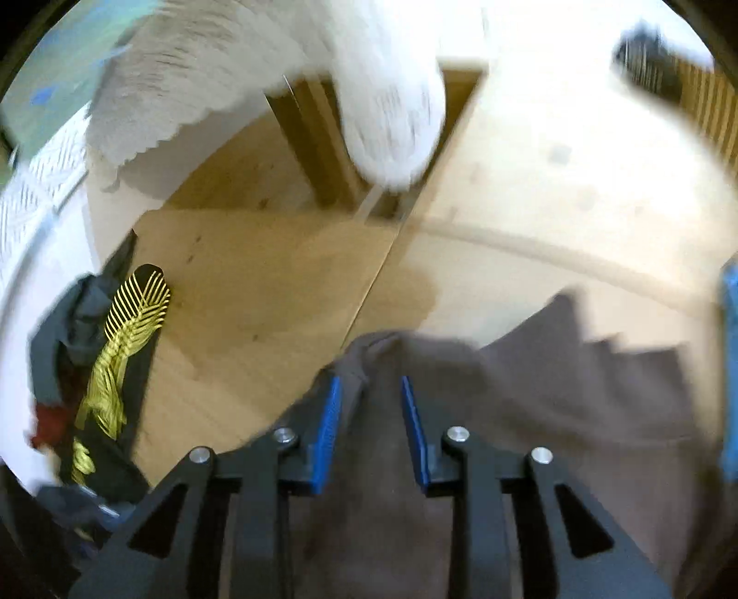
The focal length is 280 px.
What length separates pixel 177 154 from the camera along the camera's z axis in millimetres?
405

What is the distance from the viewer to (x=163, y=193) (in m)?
0.42

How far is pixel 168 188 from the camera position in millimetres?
429
